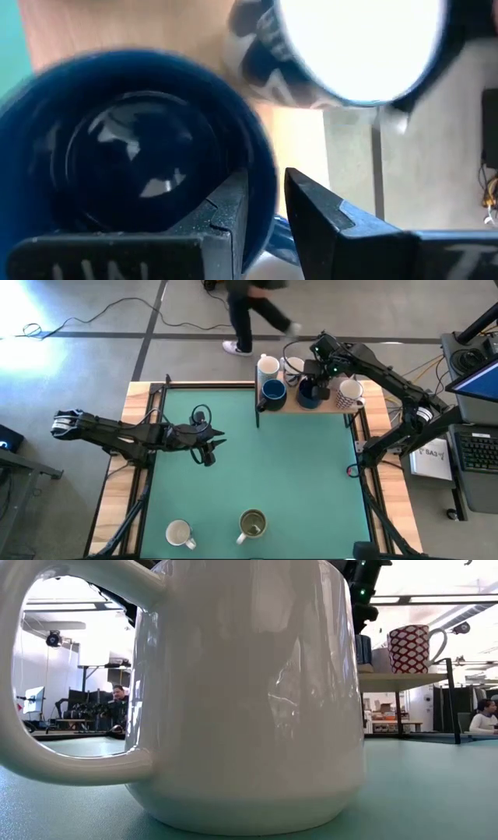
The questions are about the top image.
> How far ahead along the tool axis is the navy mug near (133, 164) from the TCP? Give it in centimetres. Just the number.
2.1
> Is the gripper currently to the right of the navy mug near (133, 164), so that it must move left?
yes
